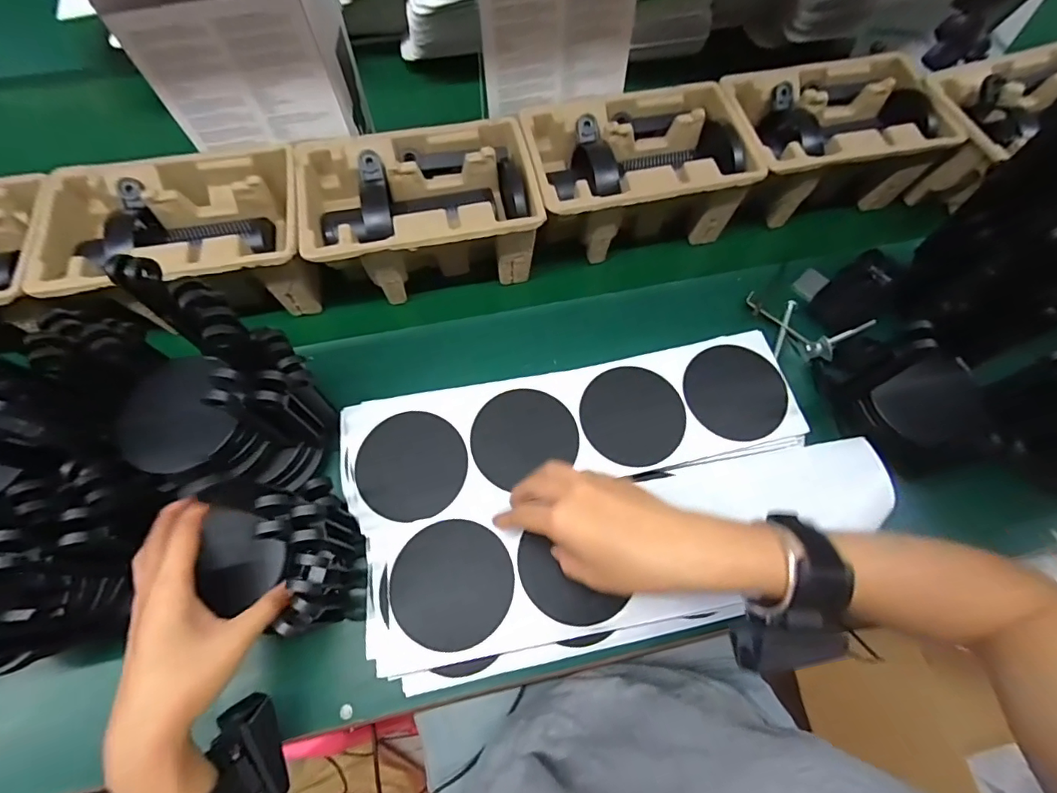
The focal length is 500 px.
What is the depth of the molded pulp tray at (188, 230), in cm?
49.6
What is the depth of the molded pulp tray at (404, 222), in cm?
52.0
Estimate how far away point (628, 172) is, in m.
0.49
